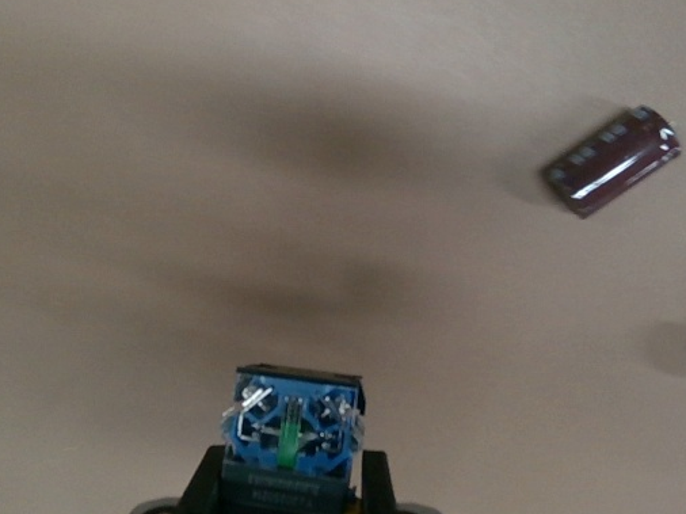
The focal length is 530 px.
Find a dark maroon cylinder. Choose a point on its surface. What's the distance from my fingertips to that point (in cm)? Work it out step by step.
Where the fingertips would meet: at (299, 479), depth ≈ 16.4 cm
Dark maroon cylinder: at (636, 143), depth ≈ 23.8 cm
Forward = object depth - fingertip depth = 23.8 - 16.4 = 7.4 cm
Right of the fingertips ≈ 14.9 cm
Down from the fingertips ≈ -12.6 cm
Total distance = sqrt(forward^2 + right^2 + down^2) = sqrt(7.4^2 + 14.9^2 + (-12.6)^2) = 20.9 cm
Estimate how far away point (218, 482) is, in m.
0.14
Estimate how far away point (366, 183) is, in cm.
27.9
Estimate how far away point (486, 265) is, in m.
0.29
